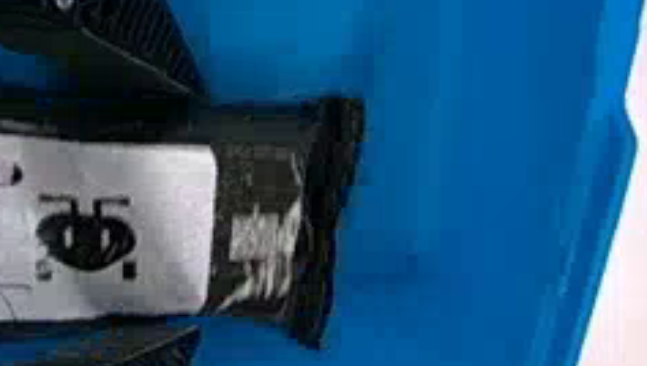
### What is the distance between the camera and the spot at <596, 222>? Use m. A rough figure will do. Reply in plain English.
Looks like 0.17 m.

### distance from camera to the spot at <12, 53>? Use m. A rough figure will do. Reply in plain English.
Maybe 0.19 m.

### The spot at <176, 304> and the spot at <252, 17>: distance? Use m. A rough figure will do. Reply in plain English.
Roughly 0.10 m.

### Taking depth into account, what's the distance between the spot at <604, 181> and the spot at <236, 99>? Use m. A rough figure will do. Reply in plain English.
I get 0.12 m.

### Relative to the camera, is the spot at <604, 181> farther off than the spot at <252, 17>?
nope

### Need depth of the spot at <227, 86> from the camera. Use m. A rough figure will do. Reply in plain English.
Its depth is about 0.21 m.

### Quick one: depth of the spot at <176, 304>? Use m. A rough figure will do. Reply in plain English.
I'd say 0.19 m.

